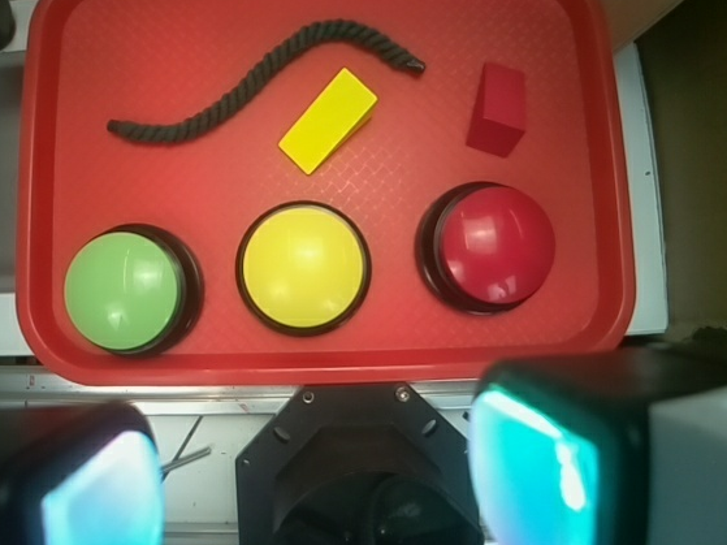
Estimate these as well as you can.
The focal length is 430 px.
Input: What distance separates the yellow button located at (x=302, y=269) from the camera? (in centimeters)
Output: approx. 24.9 cm
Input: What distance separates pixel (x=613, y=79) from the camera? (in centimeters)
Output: approx. 30.5 cm
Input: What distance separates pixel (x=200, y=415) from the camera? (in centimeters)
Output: approx. 27.7 cm
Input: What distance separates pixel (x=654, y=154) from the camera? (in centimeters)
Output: approx. 33.5 cm
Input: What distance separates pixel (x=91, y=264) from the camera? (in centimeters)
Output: approx. 23.5 cm
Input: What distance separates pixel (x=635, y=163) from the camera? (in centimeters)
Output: approx. 33.3 cm
